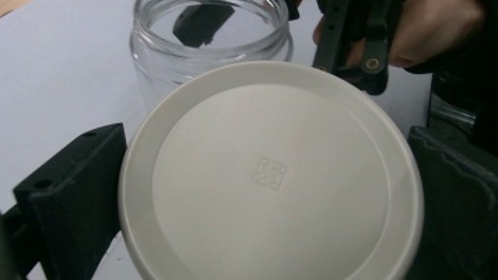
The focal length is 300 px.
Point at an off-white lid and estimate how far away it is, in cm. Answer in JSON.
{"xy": [267, 191], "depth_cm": 8.0}
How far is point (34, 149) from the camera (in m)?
0.266
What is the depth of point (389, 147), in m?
0.083
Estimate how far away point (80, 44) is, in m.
0.352
